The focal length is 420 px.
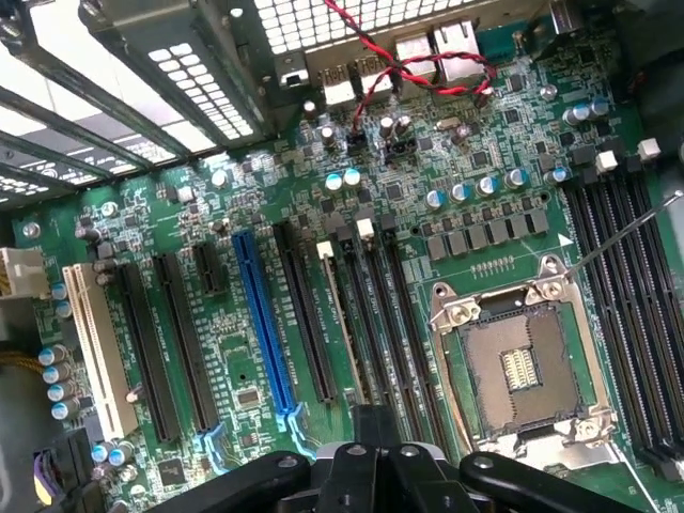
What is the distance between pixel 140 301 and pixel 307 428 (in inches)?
4.11

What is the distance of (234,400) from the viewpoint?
21.1cm

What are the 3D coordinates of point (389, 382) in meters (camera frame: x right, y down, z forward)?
(0.024, 0.060, 0.209)

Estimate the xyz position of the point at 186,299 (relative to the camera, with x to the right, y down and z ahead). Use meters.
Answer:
(-0.078, 0.019, 0.211)

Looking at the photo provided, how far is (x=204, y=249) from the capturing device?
7.97 inches

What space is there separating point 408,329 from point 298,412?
0.217 ft

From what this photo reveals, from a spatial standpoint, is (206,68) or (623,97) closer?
(206,68)

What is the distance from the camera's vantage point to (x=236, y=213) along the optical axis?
0.213m

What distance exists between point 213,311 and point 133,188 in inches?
2.96

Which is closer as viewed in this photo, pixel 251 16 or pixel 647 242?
pixel 251 16

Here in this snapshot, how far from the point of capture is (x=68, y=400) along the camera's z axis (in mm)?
209

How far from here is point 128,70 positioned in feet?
0.412

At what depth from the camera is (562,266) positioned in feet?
0.681

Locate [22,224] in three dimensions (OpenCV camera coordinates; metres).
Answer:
(-0.164, -0.019, 0.214)

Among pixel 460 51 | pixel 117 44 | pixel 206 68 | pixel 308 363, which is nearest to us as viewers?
pixel 117 44

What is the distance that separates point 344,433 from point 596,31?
0.238m

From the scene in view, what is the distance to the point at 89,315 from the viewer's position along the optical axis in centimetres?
19.8

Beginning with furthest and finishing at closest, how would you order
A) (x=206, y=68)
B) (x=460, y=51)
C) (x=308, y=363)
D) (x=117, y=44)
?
(x=308, y=363) > (x=460, y=51) > (x=206, y=68) > (x=117, y=44)

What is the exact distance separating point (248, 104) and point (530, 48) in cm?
14.3

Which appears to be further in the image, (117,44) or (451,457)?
(451,457)

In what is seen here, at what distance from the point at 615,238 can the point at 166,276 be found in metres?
0.198

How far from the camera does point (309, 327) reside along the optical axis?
0.662 ft

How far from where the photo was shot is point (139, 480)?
212mm
